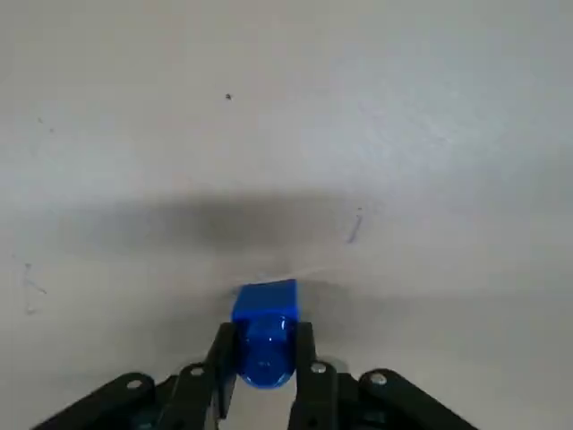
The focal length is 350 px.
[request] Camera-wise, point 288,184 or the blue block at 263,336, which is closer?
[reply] The blue block at 263,336
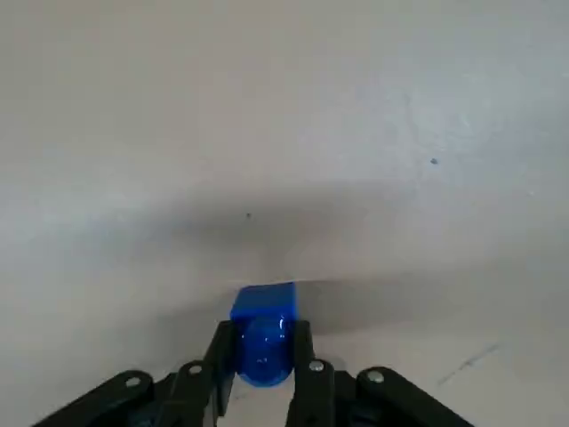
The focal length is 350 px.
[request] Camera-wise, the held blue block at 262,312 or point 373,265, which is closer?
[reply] The held blue block at 262,312
